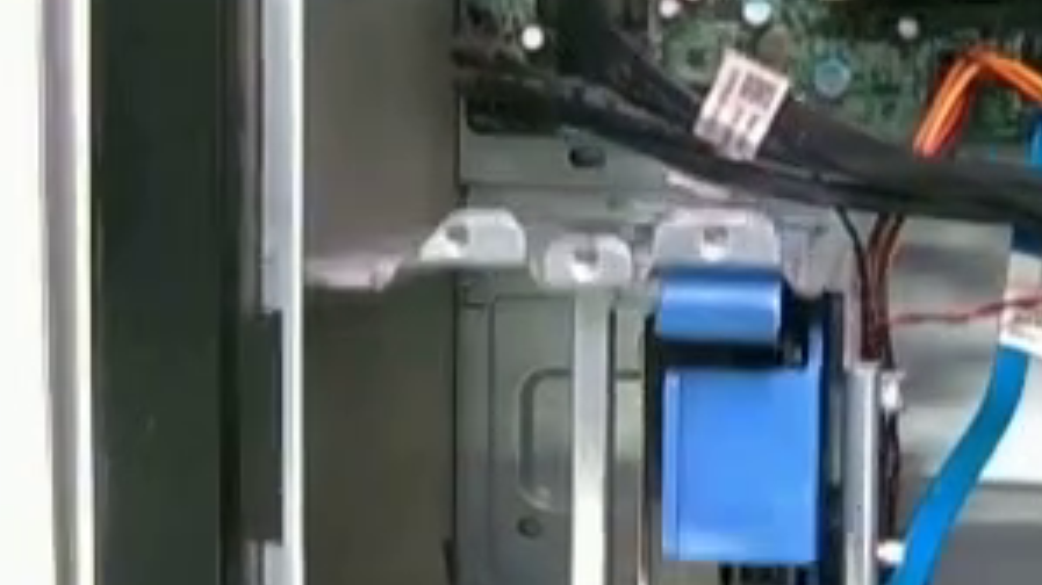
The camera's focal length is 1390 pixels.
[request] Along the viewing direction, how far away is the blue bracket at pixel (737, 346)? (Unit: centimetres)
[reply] Approx. 19.3 cm
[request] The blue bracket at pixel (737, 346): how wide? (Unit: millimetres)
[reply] Approx. 23 mm
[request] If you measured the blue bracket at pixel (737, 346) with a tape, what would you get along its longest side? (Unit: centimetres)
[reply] Approx. 4.1 cm
